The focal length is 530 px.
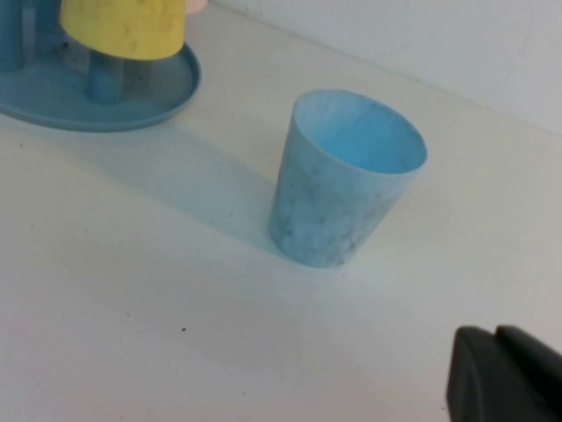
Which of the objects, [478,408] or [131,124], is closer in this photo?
[478,408]

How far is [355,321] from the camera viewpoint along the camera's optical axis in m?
0.29

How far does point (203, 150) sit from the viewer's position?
0.36m

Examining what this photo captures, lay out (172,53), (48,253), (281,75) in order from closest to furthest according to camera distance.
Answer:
(48,253) < (172,53) < (281,75)

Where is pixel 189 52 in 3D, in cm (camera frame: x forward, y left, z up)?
(44.7, 7.5, 14.2)

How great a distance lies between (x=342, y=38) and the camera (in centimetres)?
51.9

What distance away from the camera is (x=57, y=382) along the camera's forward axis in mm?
225

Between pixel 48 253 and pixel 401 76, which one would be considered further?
pixel 401 76

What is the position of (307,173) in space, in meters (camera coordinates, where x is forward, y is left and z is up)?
(0.268, -0.014, 0.025)

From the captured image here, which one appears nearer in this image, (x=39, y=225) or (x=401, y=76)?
(x=39, y=225)

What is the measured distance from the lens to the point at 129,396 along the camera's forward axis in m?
0.23

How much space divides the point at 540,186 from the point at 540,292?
0.430 feet

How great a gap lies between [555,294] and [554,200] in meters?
0.12

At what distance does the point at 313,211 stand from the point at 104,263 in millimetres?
112

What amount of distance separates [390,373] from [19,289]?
18.6 centimetres

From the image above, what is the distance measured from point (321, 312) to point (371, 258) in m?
0.06

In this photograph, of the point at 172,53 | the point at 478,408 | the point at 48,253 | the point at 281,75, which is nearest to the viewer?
the point at 478,408

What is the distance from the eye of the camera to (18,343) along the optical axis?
0.23m

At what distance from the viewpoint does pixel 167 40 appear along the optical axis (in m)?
0.33

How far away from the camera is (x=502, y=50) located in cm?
49.0

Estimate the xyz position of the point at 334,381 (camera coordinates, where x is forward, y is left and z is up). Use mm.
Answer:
(263, -27, -78)

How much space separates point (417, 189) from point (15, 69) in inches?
11.63

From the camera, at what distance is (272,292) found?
0.957ft
